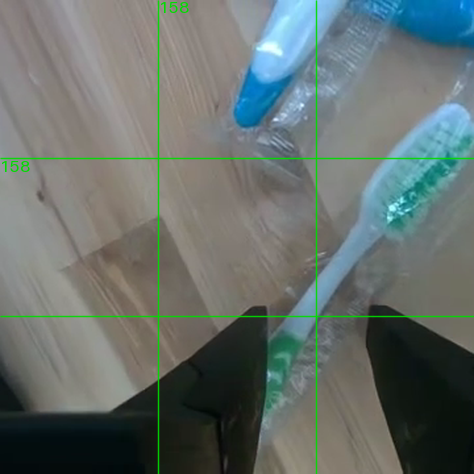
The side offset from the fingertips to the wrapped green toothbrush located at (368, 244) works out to 1 cm to the right.
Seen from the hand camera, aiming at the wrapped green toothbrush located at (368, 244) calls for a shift up.
